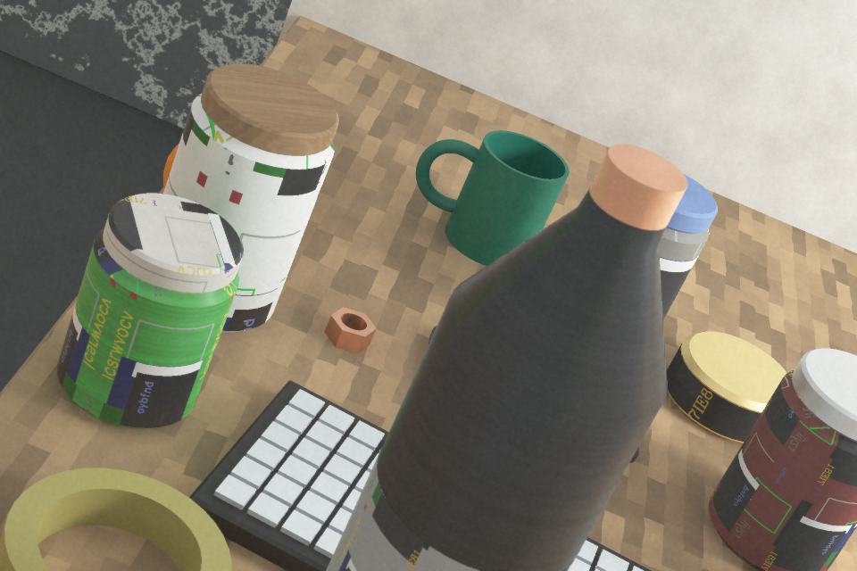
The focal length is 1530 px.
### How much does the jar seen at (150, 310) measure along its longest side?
12.3 centimetres.

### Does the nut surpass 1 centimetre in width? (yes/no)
Yes.

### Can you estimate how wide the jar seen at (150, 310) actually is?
7.4 centimetres.

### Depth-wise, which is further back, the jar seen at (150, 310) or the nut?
The nut.

